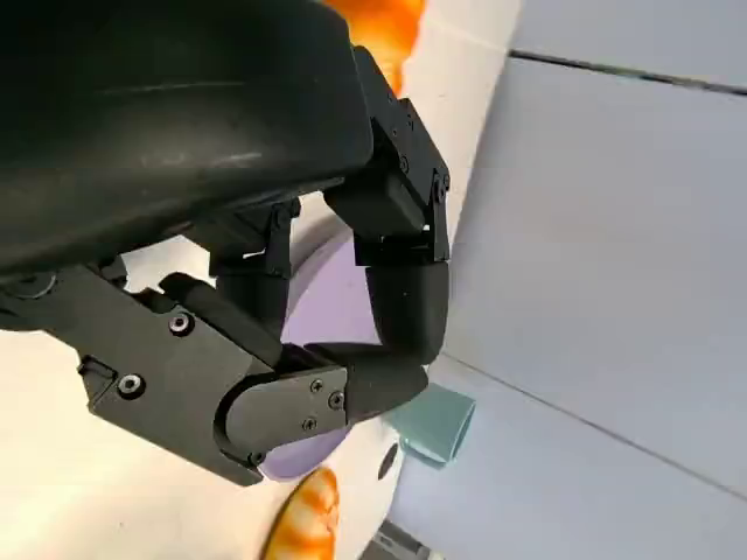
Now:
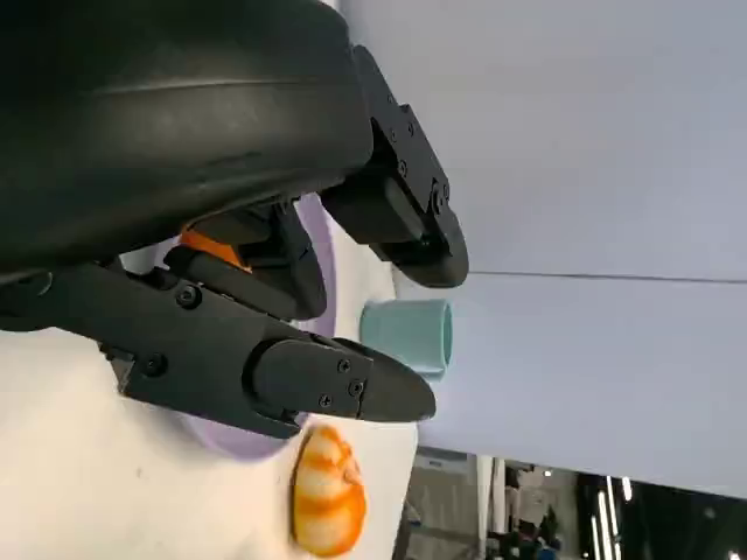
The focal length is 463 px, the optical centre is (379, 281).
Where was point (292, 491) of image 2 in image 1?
[279, 516]
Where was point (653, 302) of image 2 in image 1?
[662, 485]
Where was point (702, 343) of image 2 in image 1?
[697, 546]
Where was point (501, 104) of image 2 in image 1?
[591, 255]
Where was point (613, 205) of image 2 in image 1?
[658, 382]
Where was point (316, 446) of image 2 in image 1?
[315, 484]
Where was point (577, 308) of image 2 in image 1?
[588, 459]
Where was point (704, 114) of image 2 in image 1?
out of view
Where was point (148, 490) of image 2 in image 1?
[194, 469]
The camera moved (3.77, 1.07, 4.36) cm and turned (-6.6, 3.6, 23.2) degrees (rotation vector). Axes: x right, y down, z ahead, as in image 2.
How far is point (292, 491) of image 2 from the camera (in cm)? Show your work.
Same point in image 1: (279, 516)
Lens distortion: small
With the camera's turn undone = (279, 516) rotated by (6.6, -3.6, -23.2) degrees = (342, 480)
Disparity in x = 342 - 292 = 50 px
Pixels from centre = 342 - 379 = -37 px
Depth = (focal length * move right - pixels from centre * move ahead) / disparity = (463 * 3.77 - (-37) * 4.36) / 50 = (1745.51 - (-161.32)) / 50 = 1906.83 / 50 = 38.1 cm
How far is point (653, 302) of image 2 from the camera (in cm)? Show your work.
Same point in image 1: (662, 485)
Lens distortion: small
With the camera's turn undone = (662, 485) rotated by (6.6, -3.6, -23.2) degrees = (660, 307)
Disparity in x = 660 - 653 = 7 px, too small to triangulate
Estimated depth ~ 53.5 cm
